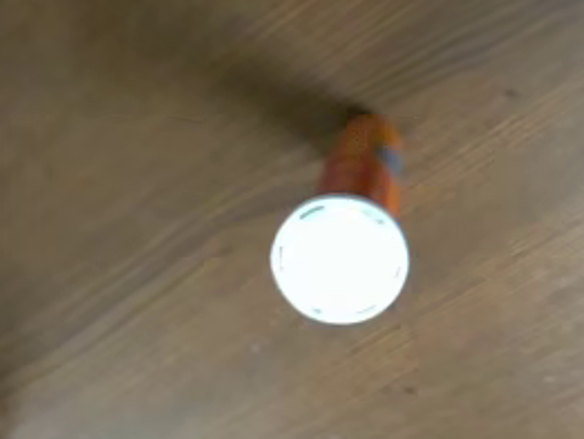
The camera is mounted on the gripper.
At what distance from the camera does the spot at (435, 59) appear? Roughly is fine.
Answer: ~12 inches
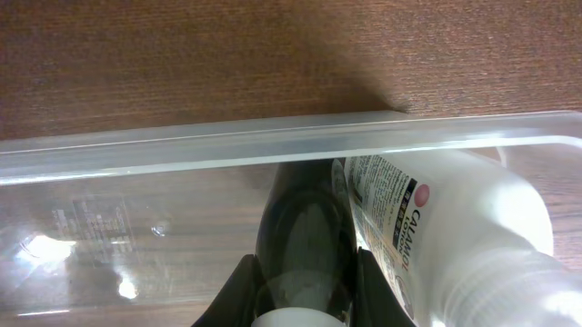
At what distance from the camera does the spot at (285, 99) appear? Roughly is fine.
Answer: ~6 inches
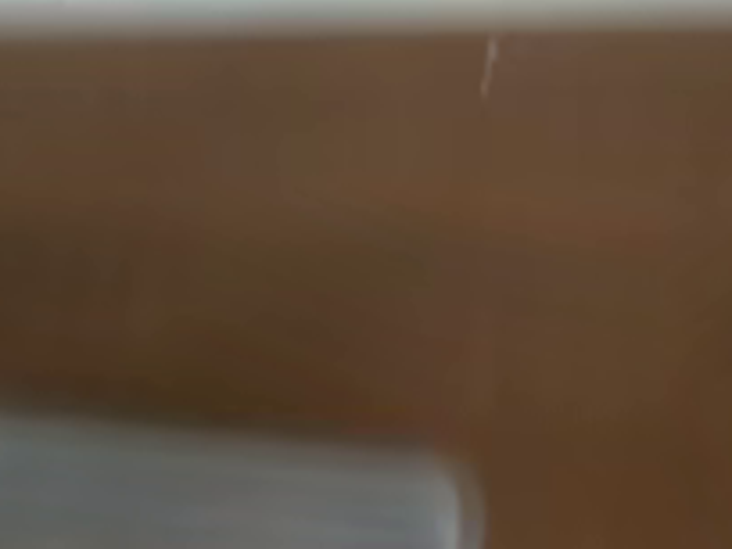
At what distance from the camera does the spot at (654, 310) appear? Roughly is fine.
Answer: ~20 inches
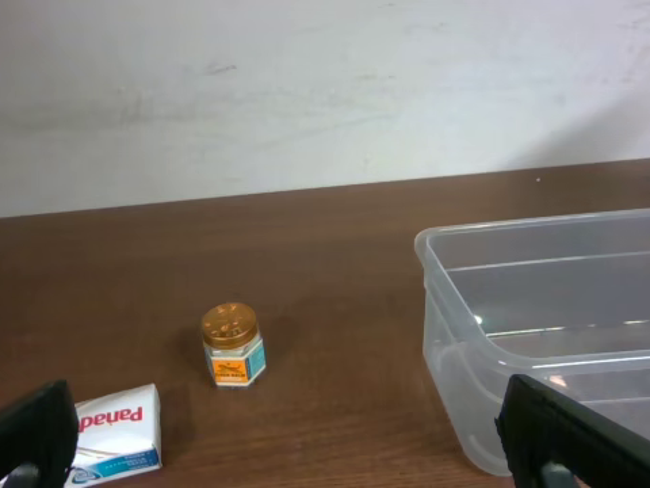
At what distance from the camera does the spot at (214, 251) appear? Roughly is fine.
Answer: ~19 inches
